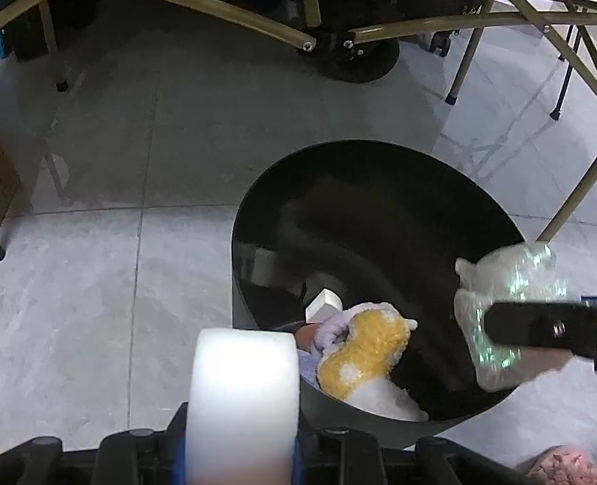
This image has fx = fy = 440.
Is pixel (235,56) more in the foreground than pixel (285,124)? No.
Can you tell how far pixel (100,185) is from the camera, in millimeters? About 636 mm.
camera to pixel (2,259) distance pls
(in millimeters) About 530 mm.
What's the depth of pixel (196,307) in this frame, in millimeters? About 537 mm.
